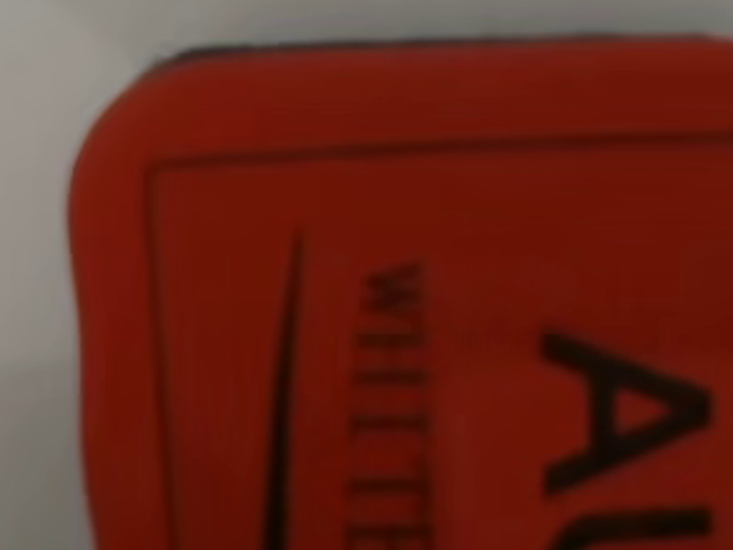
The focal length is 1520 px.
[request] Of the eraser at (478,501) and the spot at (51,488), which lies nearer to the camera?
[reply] the eraser at (478,501)
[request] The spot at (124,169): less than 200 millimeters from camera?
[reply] yes
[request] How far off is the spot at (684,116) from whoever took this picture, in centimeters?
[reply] 10.4 centimeters
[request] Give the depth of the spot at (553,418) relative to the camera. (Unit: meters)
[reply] 0.106 meters
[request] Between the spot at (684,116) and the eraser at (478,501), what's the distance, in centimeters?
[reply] 3.0 centimeters
